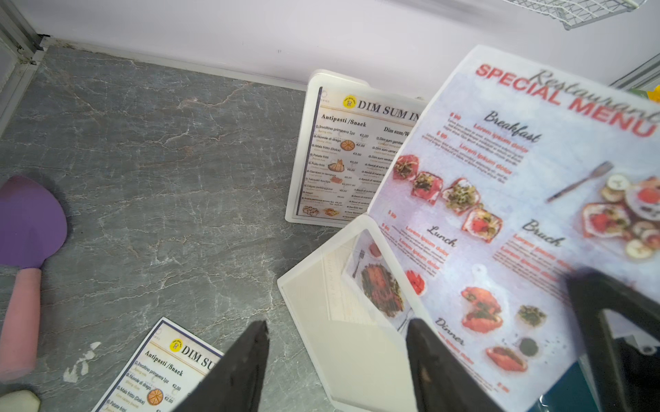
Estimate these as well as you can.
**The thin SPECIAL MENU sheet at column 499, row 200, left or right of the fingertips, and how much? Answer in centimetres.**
Right 9.6 cm.

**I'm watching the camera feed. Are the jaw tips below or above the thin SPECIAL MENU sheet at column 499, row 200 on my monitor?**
Below.

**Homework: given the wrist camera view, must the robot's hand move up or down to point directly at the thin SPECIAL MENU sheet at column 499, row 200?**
Up.

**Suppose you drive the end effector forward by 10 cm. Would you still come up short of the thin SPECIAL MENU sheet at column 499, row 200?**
No.

